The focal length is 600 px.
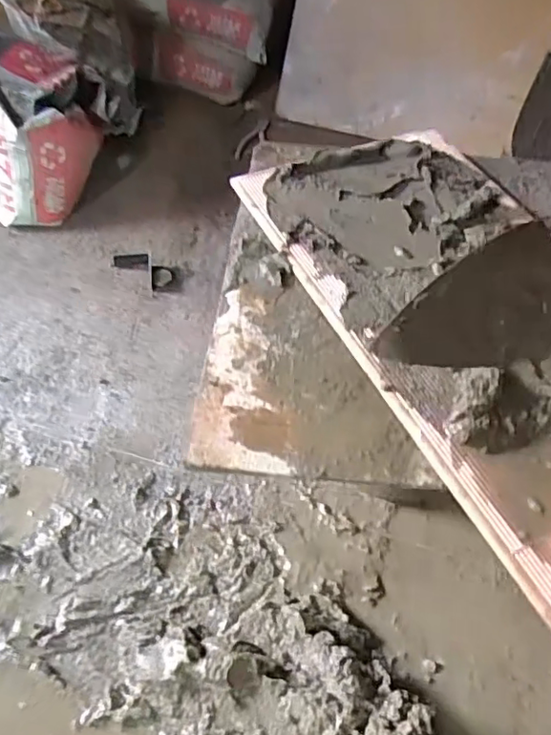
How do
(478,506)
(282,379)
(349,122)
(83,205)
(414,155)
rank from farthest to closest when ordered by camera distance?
(349,122)
(83,205)
(414,155)
(282,379)
(478,506)

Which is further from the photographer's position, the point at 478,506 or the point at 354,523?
the point at 354,523

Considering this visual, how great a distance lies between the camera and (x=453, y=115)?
55.58 inches

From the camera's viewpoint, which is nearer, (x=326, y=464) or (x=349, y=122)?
(x=326, y=464)

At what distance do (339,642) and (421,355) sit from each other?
1.474 ft

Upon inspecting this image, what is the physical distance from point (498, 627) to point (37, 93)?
3.871 ft

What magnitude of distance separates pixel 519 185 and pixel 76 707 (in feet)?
2.751

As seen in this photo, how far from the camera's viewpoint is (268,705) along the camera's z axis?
0.650m

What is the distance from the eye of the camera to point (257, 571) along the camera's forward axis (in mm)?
792

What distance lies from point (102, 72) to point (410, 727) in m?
1.328

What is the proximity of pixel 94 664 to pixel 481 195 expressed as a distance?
0.729 meters

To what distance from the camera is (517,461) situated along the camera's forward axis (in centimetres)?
51.8

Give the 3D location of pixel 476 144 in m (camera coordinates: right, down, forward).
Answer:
(0.465, -0.515, 1.429)

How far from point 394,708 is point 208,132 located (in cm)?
138.5

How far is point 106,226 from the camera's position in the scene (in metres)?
1.220

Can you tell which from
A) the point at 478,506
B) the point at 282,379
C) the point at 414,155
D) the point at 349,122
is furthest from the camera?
the point at 349,122

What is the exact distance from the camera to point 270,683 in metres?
0.664

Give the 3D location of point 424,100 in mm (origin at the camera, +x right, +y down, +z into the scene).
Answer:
(349, -627, 1453)

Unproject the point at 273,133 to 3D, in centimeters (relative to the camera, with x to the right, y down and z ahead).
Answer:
(-0.7, -61.1, 159.1)

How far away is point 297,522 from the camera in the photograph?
84.1 centimetres

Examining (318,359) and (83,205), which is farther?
(83,205)

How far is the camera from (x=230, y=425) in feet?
1.761

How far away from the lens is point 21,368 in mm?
985
